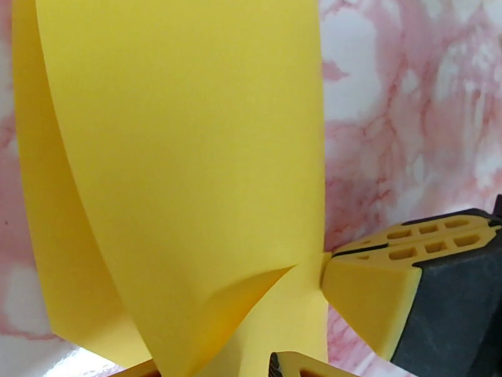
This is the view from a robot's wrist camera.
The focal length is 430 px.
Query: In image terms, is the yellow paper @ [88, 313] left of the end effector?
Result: Yes.
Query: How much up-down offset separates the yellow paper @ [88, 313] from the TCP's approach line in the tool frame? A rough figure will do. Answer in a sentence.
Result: Jog 2 millimetres up.
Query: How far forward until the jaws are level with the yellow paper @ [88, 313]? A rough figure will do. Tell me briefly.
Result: Roughly 11 millimetres.
